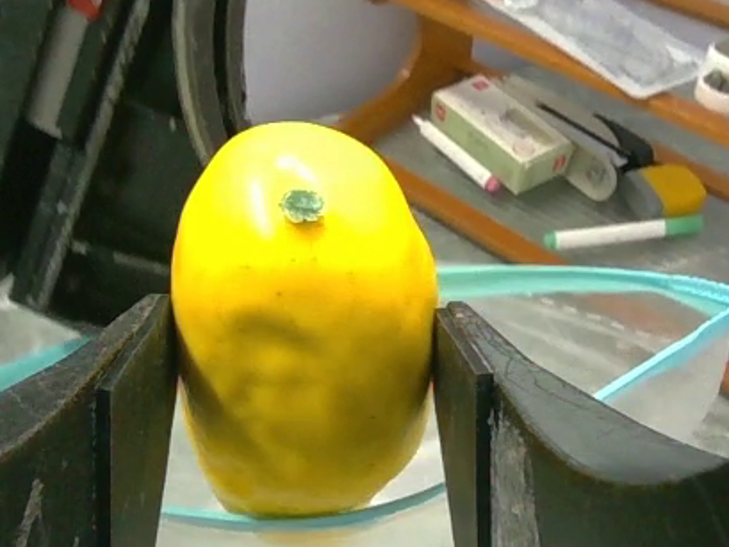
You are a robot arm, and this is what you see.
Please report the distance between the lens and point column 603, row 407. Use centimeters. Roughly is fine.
9 cm

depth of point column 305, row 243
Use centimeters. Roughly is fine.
12 cm

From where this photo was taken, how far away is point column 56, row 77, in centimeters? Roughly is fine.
17 cm

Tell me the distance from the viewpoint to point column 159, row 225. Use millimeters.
197 mm

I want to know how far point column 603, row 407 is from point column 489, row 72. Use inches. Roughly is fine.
26 in

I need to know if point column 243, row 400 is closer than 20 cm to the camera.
yes

